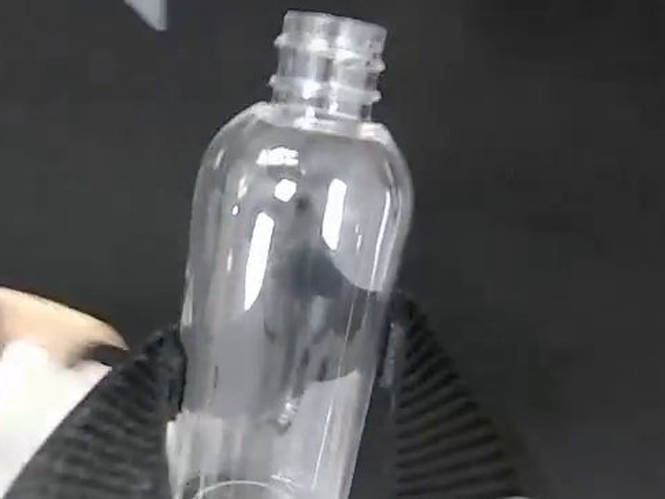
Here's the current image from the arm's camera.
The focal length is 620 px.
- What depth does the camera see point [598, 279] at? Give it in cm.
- It's about 22.2cm away.
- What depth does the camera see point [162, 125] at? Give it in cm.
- It's about 19.3cm away.
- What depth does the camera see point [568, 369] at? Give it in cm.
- It's about 23.9cm away.
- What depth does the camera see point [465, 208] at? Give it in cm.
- It's about 21.0cm away.
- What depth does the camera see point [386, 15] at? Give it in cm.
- It's about 18.1cm away.
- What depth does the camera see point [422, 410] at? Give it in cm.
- It's about 10.1cm away.
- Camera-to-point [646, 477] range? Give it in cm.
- The depth is 26.3cm.
